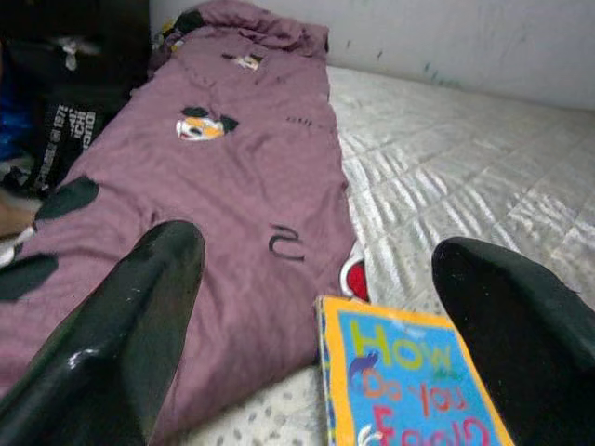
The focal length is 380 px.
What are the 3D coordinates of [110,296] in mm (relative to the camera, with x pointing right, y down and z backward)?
(-32, 13, -64)

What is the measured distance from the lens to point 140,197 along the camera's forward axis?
0.468 meters

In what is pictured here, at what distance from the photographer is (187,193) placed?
498 millimetres

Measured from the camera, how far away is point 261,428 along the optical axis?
29.5cm

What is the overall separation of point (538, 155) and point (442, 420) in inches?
34.23

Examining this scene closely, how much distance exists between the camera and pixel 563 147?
105.6 centimetres

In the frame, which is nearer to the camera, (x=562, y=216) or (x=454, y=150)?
(x=562, y=216)

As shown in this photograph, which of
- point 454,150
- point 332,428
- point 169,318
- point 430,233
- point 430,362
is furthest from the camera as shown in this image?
point 454,150

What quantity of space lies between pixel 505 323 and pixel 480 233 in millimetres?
571

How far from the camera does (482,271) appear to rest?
0.263ft

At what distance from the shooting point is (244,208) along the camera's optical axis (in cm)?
49.0

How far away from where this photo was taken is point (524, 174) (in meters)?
0.828

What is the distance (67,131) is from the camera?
3.089ft

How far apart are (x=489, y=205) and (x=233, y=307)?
55.4cm

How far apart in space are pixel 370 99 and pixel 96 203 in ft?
2.736

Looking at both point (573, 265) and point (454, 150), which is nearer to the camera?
point (573, 265)

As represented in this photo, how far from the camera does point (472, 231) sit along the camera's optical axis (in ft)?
1.927

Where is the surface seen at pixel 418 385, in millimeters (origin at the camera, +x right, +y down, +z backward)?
(107, 145, -337)

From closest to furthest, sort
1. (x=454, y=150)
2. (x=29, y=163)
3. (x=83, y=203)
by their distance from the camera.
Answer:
(x=83, y=203) → (x=454, y=150) → (x=29, y=163)

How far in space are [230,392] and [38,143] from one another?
95.6cm

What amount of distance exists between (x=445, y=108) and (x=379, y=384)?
1036 mm

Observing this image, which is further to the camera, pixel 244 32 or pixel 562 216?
pixel 244 32

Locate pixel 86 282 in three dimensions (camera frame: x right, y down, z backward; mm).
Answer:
(-195, 55, -345)
